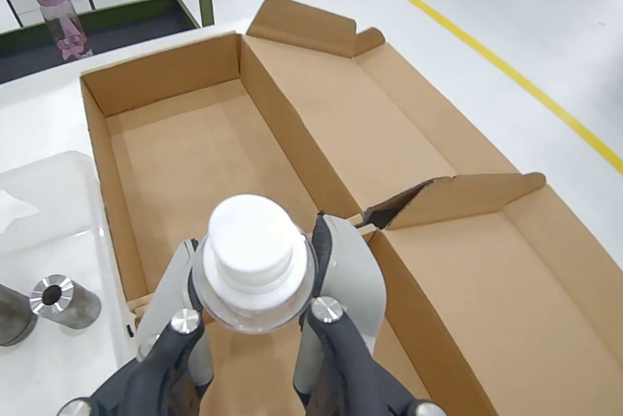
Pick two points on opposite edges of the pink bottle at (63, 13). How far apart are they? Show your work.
Real span ≈ 7.5 cm
Opposite edges: (45, 22), (75, 9)
Span in the image = √((75 - 45)² + (22 - 9)²) = 33 px
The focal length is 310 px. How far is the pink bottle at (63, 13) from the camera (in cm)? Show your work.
Depth = focal length × real span / span in the image = 310 × 7.5 / 33 = 70.5 cm
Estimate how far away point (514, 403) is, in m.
0.205
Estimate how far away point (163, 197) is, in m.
0.364
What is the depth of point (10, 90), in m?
0.465
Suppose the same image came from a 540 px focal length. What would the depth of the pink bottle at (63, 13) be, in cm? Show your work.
Depth = focal length × real span / span in the image = 540 × 7.5 / 33 = 122.7 cm
